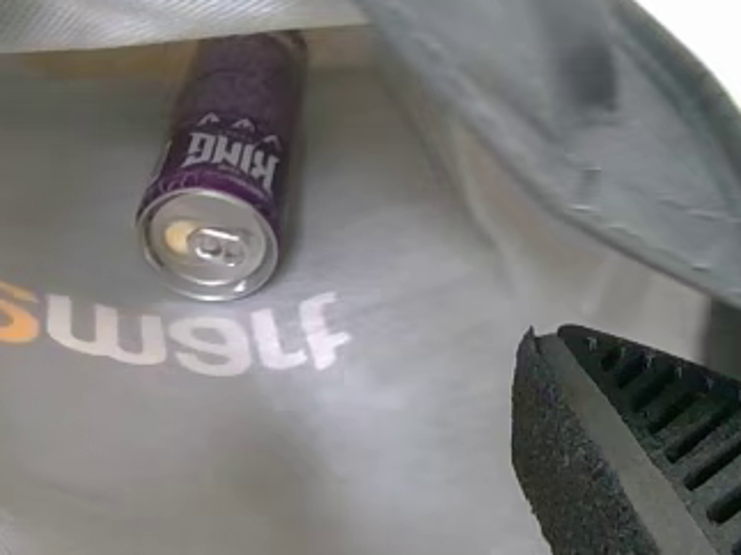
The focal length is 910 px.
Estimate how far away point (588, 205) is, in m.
0.113
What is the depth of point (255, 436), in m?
0.296
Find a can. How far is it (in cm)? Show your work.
Position in the image: (212, 214)
Opposite edges: (163, 153), (288, 171)
Apparent span = √((288 − 163)² + (171 − 153)²) = 126 px
True span ≈ 5.2 cm
Distance = focal length × true span / apparent span = 910 × 5.2 / 126 = 37.6 cm
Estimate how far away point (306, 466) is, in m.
0.286
